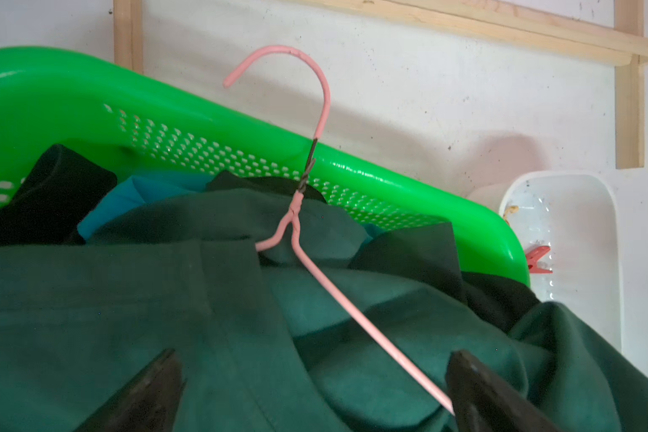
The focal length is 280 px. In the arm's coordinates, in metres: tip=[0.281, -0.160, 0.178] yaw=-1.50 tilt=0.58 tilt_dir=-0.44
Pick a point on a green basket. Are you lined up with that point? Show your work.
Green basket: pixel (8, 102)
Spot straight below the gripper: (286, 322)
Offset right in the picture ≈ -0.128 m
Offset up in the picture ≈ 0.100 m
Picture right, in the arm's axes = (cos(yaw), sin(yaw)) = (cos(-1.50), sin(-1.50)) = (0.071, -0.997)
Picture up, in the arm's axes = (-sin(yaw), cos(yaw)) = (0.997, 0.071)
Move = offset right * picture right + offset up * picture up = -0.128 * (0.071, -0.997) + 0.100 * (0.997, 0.071) = (0.091, 0.135) m
Goal = tip + move = (0.281, -0.160) + (0.091, 0.135) = (0.372, -0.025) m
Length of the move = sqrt(0.091^2 + 0.135^2) = 0.163 m
Lined up (within 0.02 m)? 0.163 >= 0.02, so no
